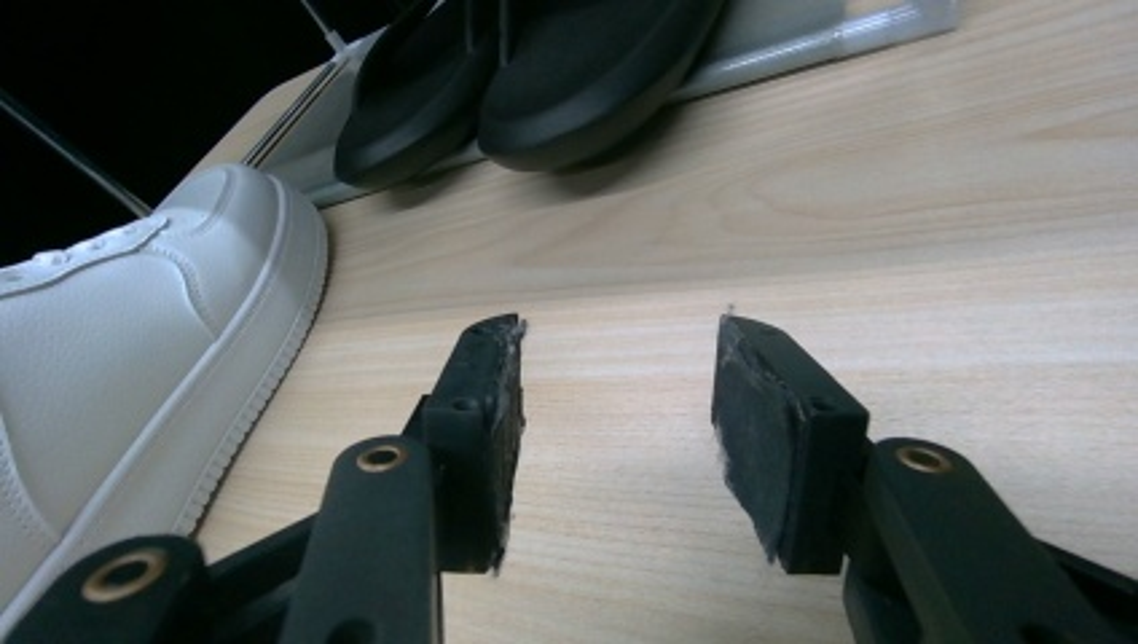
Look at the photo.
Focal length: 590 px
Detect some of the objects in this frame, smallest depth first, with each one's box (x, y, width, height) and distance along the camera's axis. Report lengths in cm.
- black slipper: [478, 0, 247, 172], 19.9 cm
- white sneaker: [0, 164, 327, 475], 20.2 cm
- black slipper: [333, 0, 166, 191], 29.0 cm

